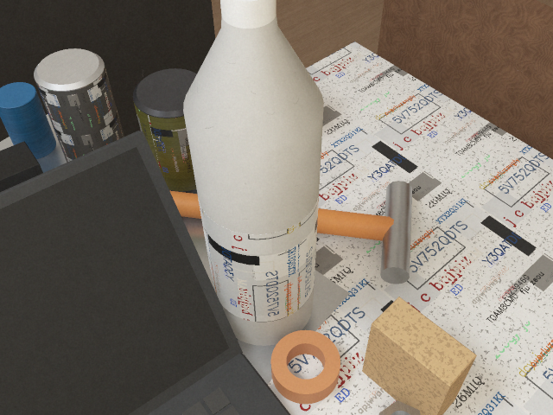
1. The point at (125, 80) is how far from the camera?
Around 1063 millimeters.
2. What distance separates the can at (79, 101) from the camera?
Around 587 millimeters.
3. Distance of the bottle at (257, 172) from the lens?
Around 366 millimeters.
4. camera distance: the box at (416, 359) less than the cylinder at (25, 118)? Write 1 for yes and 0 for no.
1
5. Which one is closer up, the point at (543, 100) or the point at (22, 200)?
The point at (22, 200).
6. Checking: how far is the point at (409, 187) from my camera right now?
Around 618 millimeters.
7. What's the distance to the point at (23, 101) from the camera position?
Around 634 millimeters.
